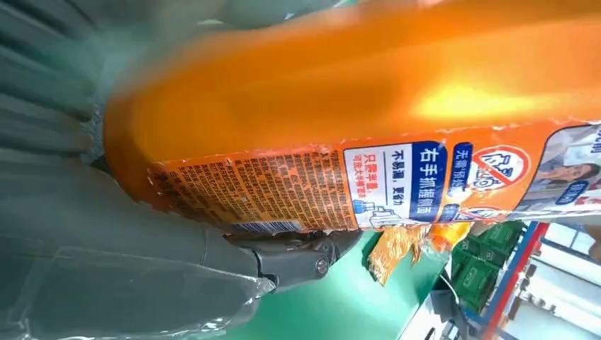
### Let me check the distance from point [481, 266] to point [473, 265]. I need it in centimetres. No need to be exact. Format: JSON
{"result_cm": 6}

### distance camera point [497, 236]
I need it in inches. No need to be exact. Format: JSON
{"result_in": 99}

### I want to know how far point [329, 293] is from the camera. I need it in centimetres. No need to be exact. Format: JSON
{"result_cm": 42}

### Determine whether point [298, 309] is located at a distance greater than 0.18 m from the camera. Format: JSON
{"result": true}

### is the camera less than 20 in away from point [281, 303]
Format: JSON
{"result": true}

